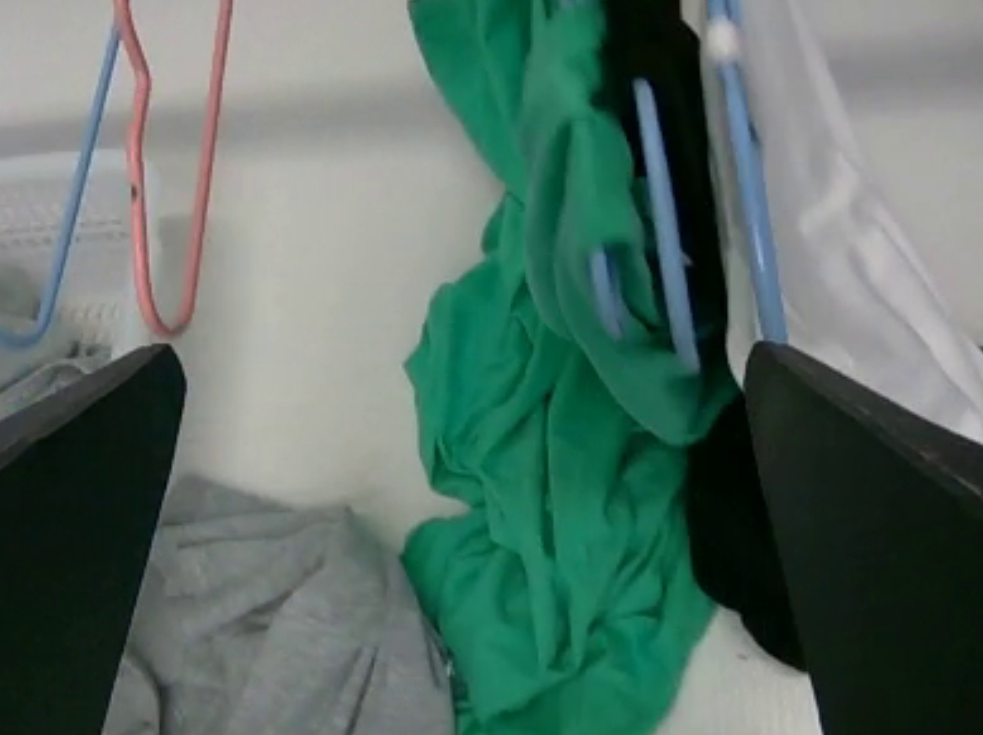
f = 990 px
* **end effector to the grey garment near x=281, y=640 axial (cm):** 7.0
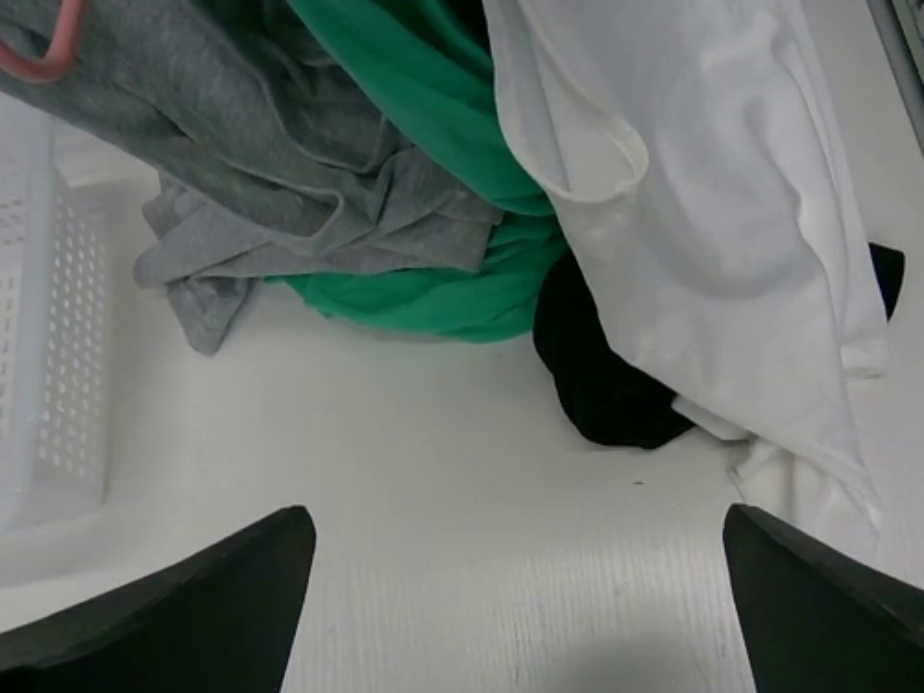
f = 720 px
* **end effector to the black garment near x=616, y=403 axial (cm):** 16.0
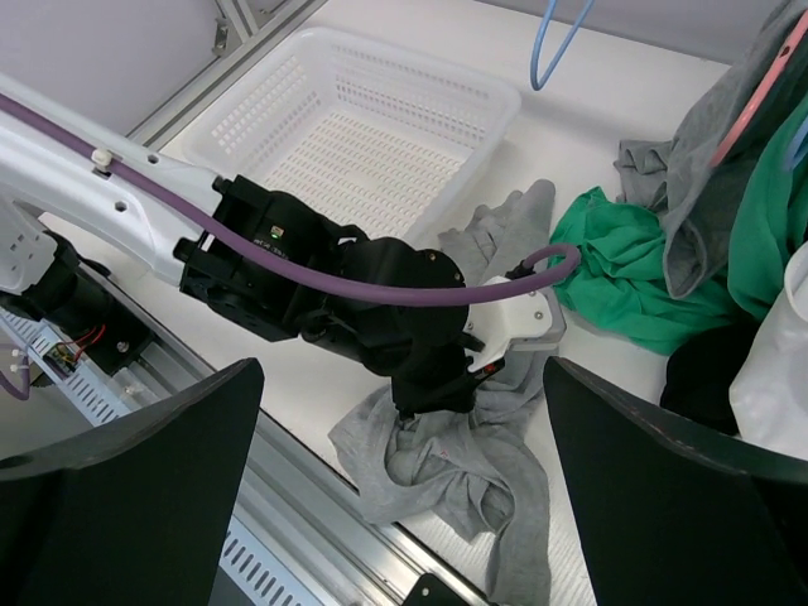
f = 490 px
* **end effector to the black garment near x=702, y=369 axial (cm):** 14.1
